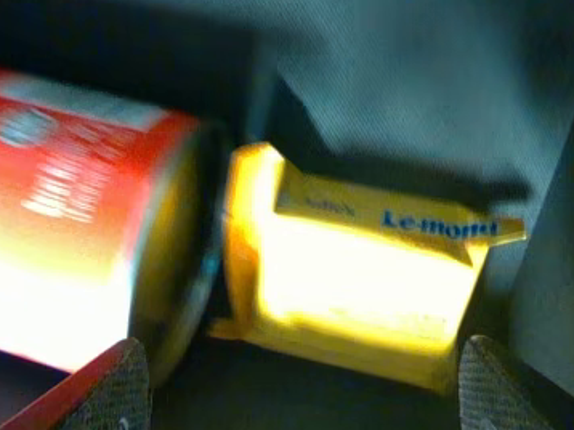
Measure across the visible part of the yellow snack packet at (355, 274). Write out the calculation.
Physical size ≈ 6.5 cm
Opposite edges: (226, 235), (465, 307)
Size in the image = √((465 - 226)² + (307 - 235)²) = 250 px
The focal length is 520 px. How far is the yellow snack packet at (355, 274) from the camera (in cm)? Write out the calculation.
Depth = focal length · physical size / size in the image = 520 · 6.5 / 250 = 13.5 cm
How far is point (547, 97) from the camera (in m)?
0.135
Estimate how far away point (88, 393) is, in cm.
7.4
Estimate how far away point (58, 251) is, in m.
0.103
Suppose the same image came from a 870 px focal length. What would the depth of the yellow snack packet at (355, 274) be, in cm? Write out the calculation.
Depth = focal length · physical size / size in the image = 870 · 6.5 / 250 = 22.6 cm
